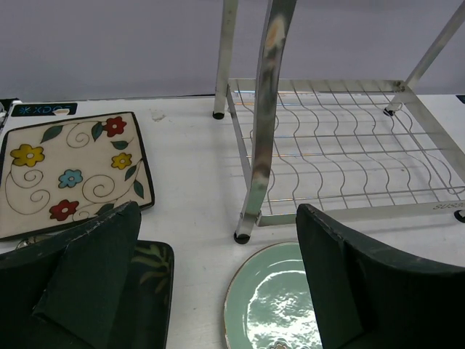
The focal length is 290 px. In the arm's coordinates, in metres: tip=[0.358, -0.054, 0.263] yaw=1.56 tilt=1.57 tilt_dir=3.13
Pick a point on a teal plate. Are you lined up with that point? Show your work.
Teal plate: at (269, 307)
Where the gripper would land if it went straight down: (199, 321)
Gap right in the image ≈ 0.087 m
Gap up in the image ≈ 0.017 m
Image right, in the arm's axes = (cos(yaw), sin(yaw)) = (cos(1.56), sin(1.56)) = (0.011, 1.000)
Image up, in the arm's axes = (-sin(yaw), cos(yaw)) = (-1.000, 0.011)
Move = gap right × image right + gap up × image up = 0.087 × (0.011, 1.000) + 0.017 × (-1.000, 0.011) = (-0.016, 0.087) m
Goal = tip + move = (0.358, -0.054) + (-0.016, 0.087) = (0.342, 0.033) m
Distance to move = √((-0.016)² + 0.087²) = 0.088 m
Lined up (within 0.02 m)? 0.088 ≥ 0.02, so no
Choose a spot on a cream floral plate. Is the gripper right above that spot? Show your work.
Cream floral plate: at (70, 170)
Where the gripper would land if it went straight down: (199, 321)
Gap right in the image ≈ -0.216 m
Gap up in the image ≈ 0.206 m
Image right, in the arm's axes = (cos(yaw), sin(yaw)) = (cos(1.56), sin(1.56)) = (0.011, 1.000)
Image up, in the arm's axes = (-sin(yaw), cos(yaw)) = (-1.000, 0.011)
Move = gap right × image right + gap up × image up = -0.216 × (0.011, 1.000) + 0.206 × (-1.000, 0.011) = (-0.208, -0.214) m
Goal = tip + move = (0.358, -0.054) + (-0.208, -0.214) = (0.150, -0.268) m
Distance to move = √((-0.208)² + (-0.214)²) = 0.298 m
Lined up (within 0.02 m)? 0.298 ≥ 0.02, so no
